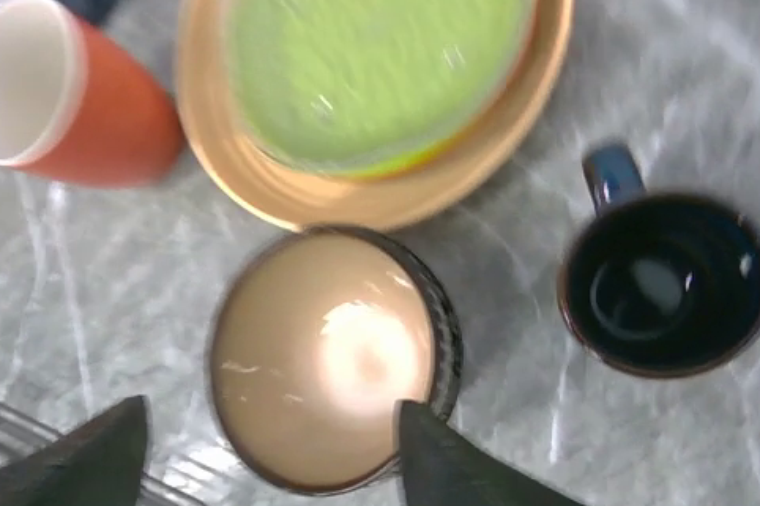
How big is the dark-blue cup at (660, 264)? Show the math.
True size ≈ 6.2 cm
Opposite edges: (604, 362), (701, 194)
Size in pixels = √((701 - 604)² + (362 - 194)²) = 194 px
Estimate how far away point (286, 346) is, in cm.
30.1
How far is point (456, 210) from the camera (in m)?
0.31
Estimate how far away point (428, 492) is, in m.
0.11
